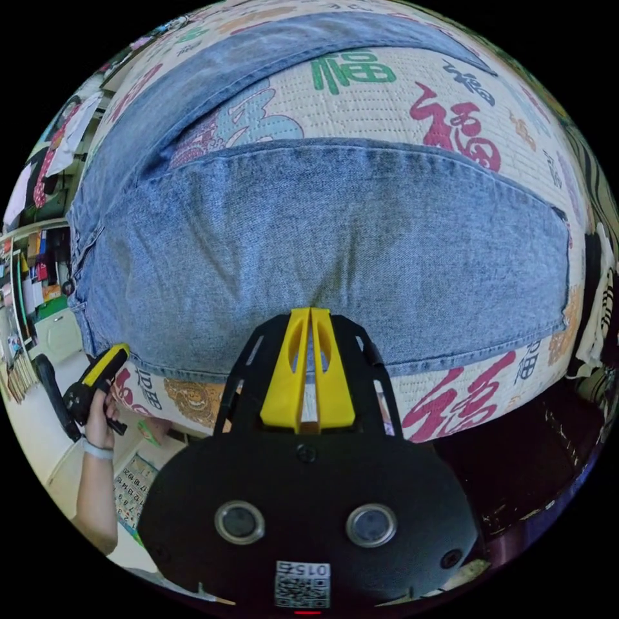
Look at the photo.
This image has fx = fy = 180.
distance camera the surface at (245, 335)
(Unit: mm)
168
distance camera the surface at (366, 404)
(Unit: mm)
63
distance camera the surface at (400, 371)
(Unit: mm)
165
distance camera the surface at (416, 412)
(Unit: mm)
184
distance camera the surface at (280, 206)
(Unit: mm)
129
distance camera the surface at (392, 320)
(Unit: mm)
150
